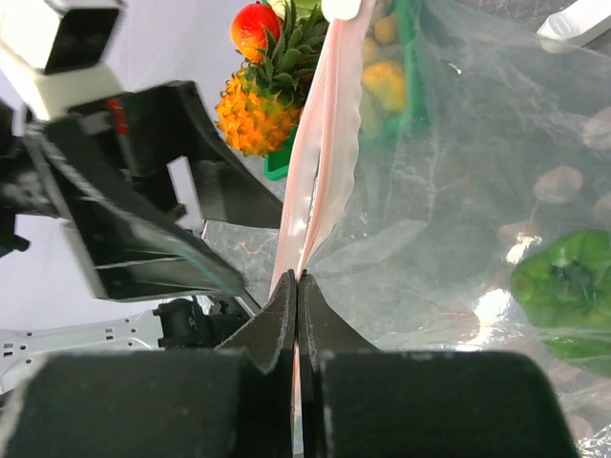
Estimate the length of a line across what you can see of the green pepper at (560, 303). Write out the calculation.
Real size ≈ 10.0 cm
Edge pixels: (560, 238), (560, 358)
Apparent size = 358 − 238 = 120 px
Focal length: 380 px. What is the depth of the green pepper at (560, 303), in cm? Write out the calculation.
Distance = focal length × real size ÷ apparent size = 380 × 10.0 ÷ 120 = 31.7 cm
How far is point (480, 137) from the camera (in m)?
0.376
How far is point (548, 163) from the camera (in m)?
0.336
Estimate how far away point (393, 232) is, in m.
0.407
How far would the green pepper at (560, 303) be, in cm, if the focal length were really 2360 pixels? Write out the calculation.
Distance = focal length × real size ÷ apparent size = 2360 × 10.0 ÷ 120 = 196.7 cm
